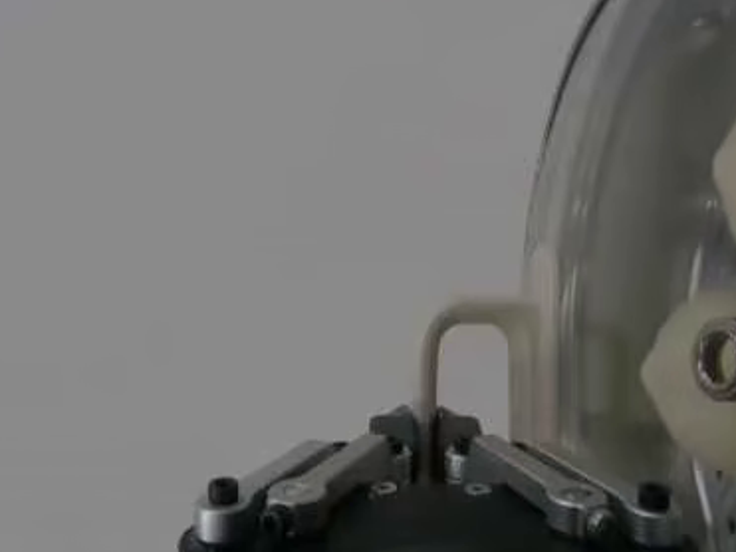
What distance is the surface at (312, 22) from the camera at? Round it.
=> 53 centimetres
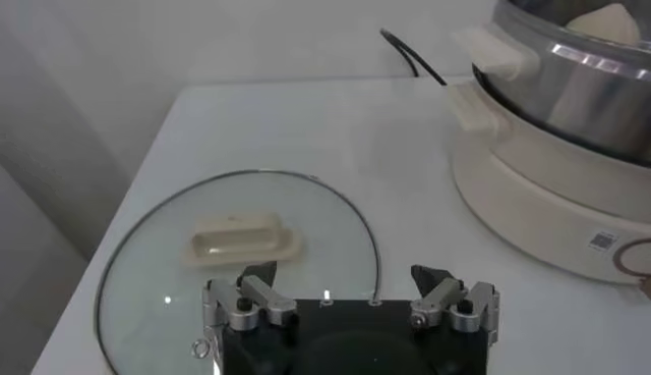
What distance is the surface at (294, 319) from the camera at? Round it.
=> 15 centimetres
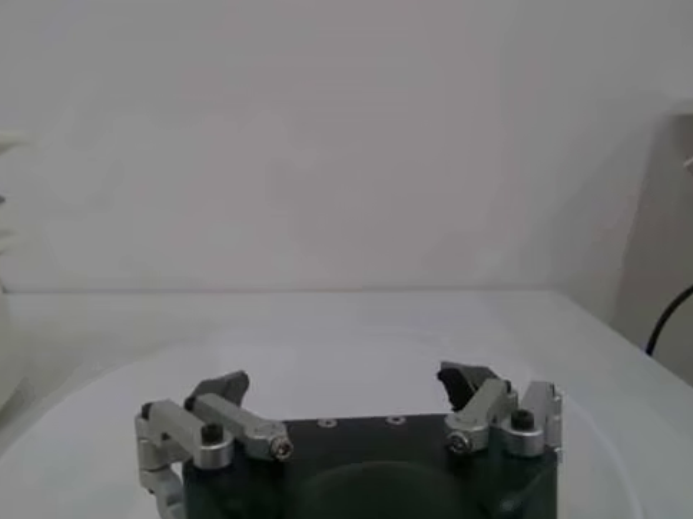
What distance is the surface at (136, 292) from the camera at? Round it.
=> 61 centimetres
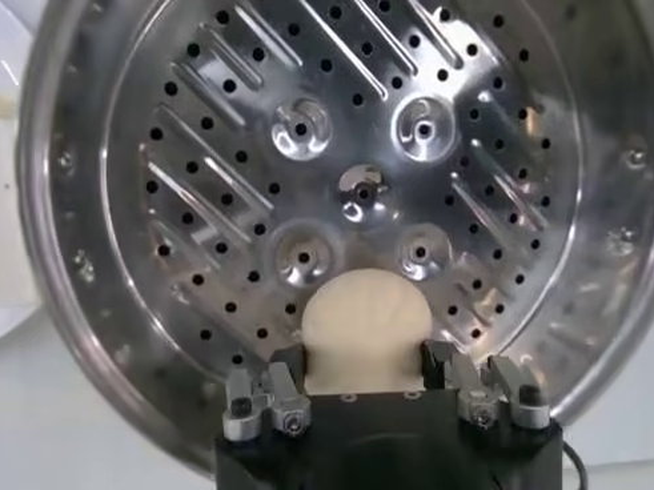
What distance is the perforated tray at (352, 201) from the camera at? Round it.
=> 26 centimetres
